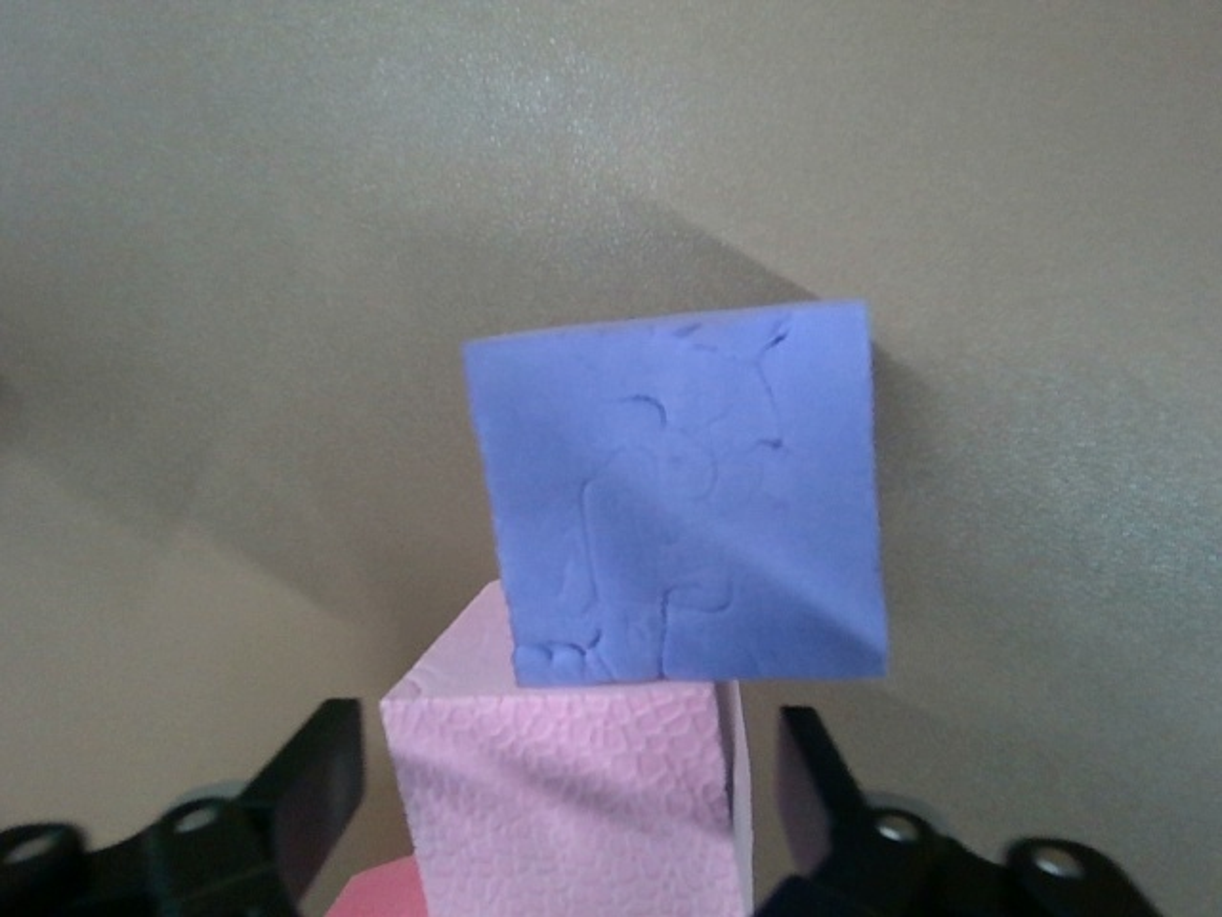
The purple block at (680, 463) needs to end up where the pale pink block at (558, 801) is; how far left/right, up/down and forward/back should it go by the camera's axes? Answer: Left: 0.020 meters, then down: 0.059 meters, then forward: 0.015 meters.
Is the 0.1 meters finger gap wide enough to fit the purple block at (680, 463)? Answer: Yes.
